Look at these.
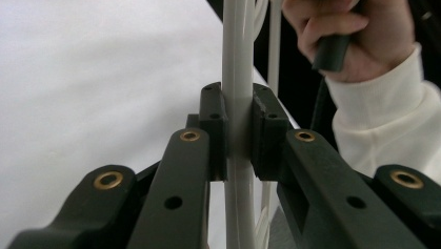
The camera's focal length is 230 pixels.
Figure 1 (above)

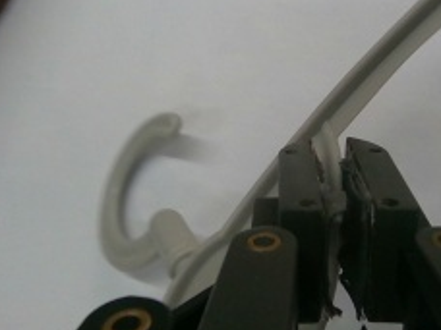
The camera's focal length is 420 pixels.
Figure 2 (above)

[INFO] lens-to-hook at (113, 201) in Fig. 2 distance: 0.197 meters.
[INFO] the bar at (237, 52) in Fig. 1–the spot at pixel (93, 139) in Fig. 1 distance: 0.152 meters.
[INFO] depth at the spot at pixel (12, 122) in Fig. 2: 0.250 meters.
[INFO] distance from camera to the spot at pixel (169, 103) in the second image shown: 0.202 meters.
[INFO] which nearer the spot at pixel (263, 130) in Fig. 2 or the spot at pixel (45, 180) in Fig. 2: The spot at pixel (263, 130) in Fig. 2.
